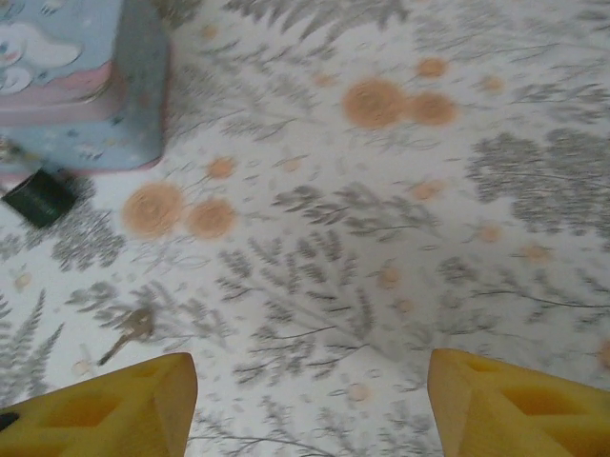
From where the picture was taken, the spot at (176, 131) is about 274 millimetres away.
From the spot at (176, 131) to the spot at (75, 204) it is 86 millimetres.
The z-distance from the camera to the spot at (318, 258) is 231 millimetres.
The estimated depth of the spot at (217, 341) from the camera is 217 millimetres.
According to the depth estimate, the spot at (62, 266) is 240 millimetres from the camera.
